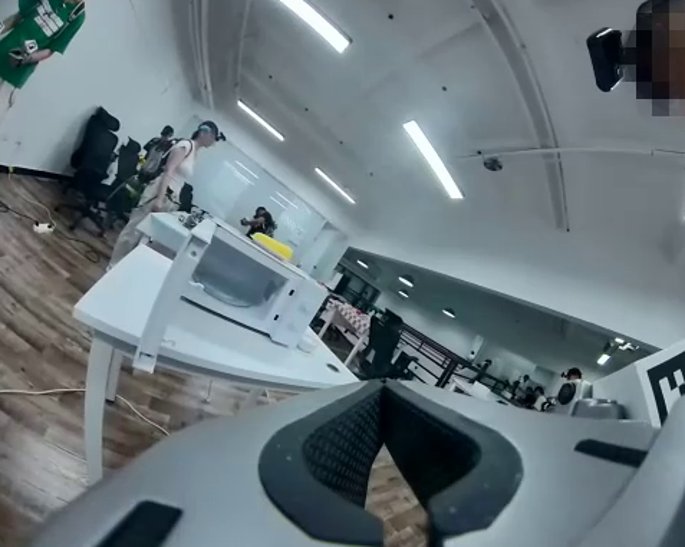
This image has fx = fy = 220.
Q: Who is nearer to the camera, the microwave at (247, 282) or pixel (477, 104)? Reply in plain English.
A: Of the microwave at (247, 282) and pixel (477, 104), nearest the camera position is the microwave at (247, 282).
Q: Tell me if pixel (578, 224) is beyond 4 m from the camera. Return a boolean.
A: False
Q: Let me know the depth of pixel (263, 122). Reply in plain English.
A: Pixel (263, 122) appears at a camera distance of 3.92 m.
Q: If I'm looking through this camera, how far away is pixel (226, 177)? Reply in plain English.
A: From where the picture was taken, pixel (226, 177) is about 4.86 m away.
